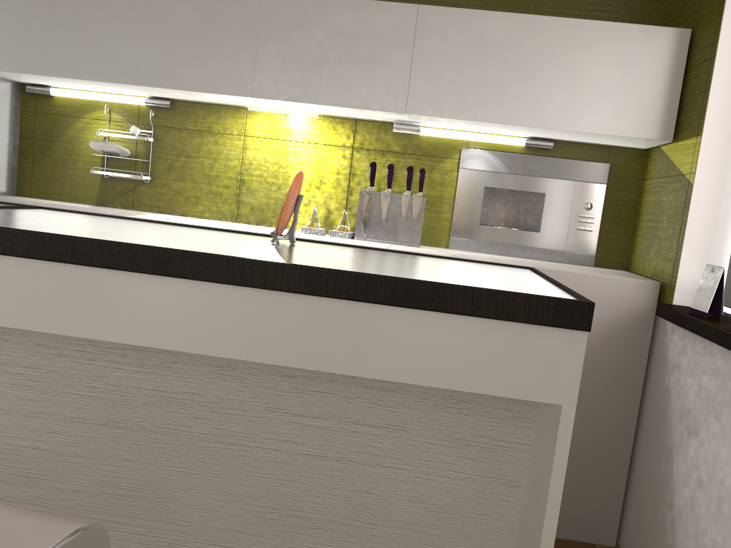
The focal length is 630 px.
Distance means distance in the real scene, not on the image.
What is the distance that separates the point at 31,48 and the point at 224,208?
3.44 ft

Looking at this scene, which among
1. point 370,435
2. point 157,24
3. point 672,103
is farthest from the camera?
point 157,24

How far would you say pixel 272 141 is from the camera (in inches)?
117

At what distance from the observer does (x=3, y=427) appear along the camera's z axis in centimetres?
150

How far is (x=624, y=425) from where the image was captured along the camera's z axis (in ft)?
8.20

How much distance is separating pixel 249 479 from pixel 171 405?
245mm

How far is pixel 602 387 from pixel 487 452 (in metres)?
1.29

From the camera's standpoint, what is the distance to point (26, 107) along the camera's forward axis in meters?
3.08

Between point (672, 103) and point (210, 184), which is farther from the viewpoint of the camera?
point (210, 184)

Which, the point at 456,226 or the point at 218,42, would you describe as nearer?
the point at 218,42

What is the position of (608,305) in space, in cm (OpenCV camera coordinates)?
(94, 12, 246)

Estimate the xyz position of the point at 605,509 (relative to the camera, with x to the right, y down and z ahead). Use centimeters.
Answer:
(96, 94, 254)

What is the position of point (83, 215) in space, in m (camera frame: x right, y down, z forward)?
(-0.81, -0.17, 1.83)

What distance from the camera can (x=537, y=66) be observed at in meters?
2.51

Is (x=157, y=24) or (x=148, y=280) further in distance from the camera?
(x=157, y=24)

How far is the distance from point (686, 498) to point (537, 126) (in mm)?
1444

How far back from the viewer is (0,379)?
148cm

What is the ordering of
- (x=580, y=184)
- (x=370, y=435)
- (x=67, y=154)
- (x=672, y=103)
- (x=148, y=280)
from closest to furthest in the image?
(x=148, y=280) → (x=370, y=435) → (x=672, y=103) → (x=580, y=184) → (x=67, y=154)

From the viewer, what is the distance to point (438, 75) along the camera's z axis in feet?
8.37

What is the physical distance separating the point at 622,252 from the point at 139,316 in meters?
2.31

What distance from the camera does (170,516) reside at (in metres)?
1.48

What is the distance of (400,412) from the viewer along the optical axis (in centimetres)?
140

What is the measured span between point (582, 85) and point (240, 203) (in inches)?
63.0
